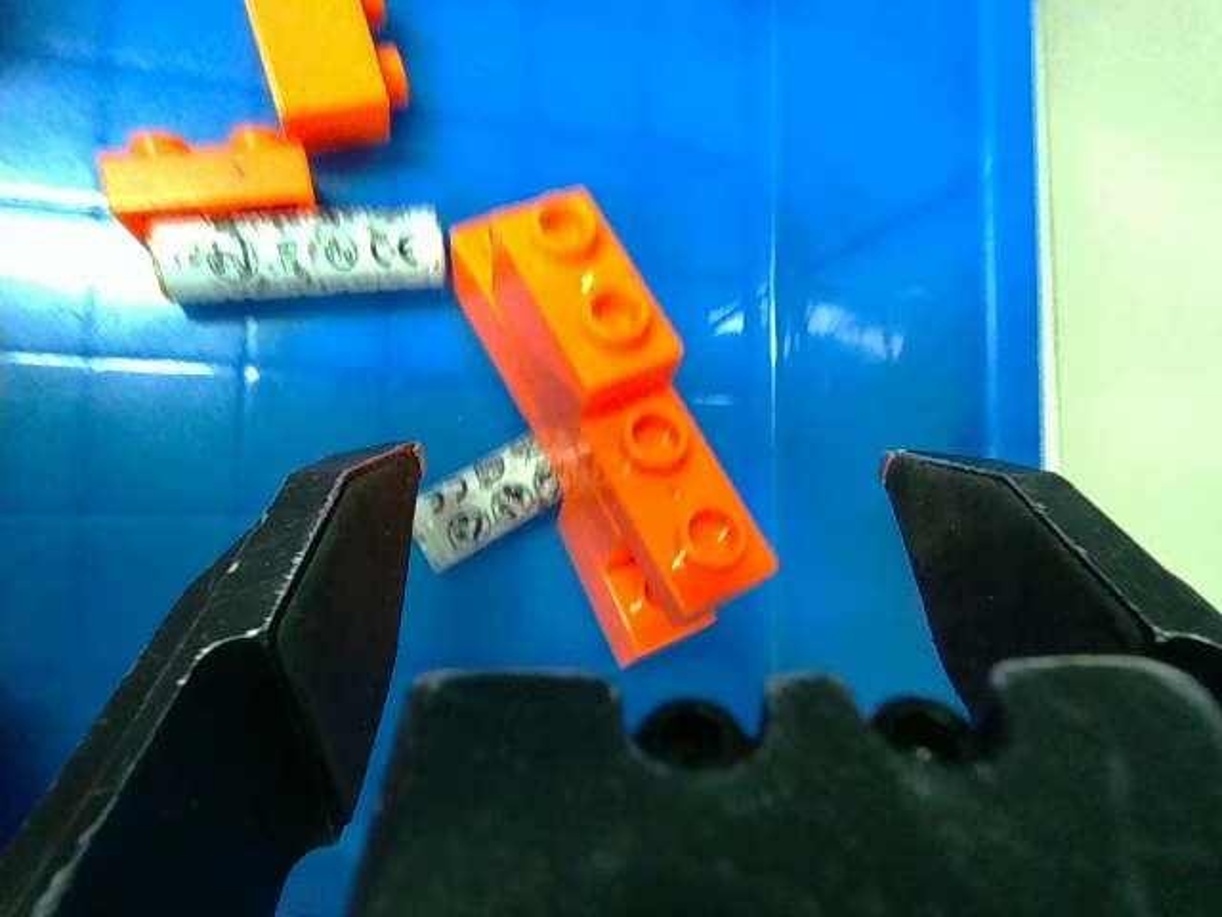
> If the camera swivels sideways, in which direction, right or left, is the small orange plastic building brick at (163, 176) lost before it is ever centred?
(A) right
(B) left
A
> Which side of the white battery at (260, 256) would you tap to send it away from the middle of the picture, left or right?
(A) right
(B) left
A
